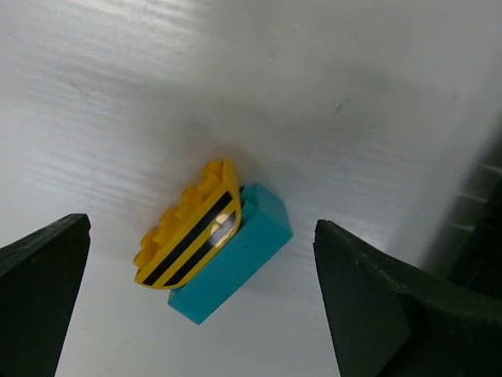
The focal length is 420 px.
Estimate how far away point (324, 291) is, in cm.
13.5
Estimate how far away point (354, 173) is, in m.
0.198
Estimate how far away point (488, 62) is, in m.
0.178
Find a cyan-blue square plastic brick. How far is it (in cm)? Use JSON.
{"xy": [264, 232], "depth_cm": 17.6}
